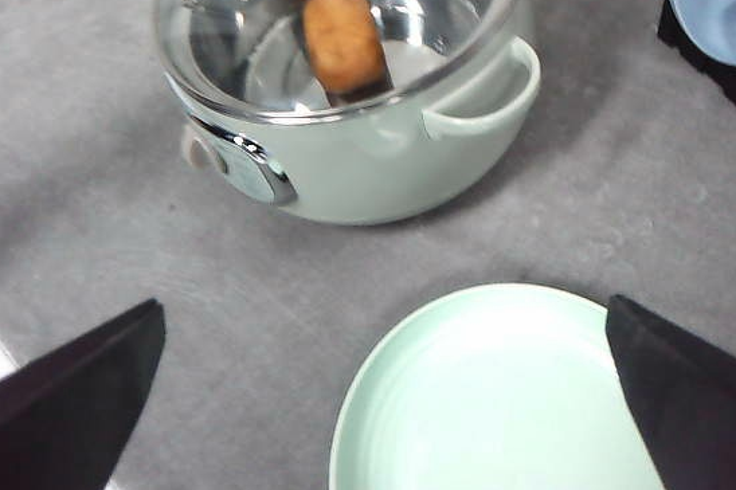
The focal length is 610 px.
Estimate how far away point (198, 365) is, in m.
0.41
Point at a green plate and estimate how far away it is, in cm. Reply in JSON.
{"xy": [489, 395], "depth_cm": 35.2}
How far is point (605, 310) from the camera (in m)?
0.12
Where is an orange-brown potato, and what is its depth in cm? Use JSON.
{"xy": [343, 42], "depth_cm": 40.5}
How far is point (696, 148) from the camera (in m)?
0.42
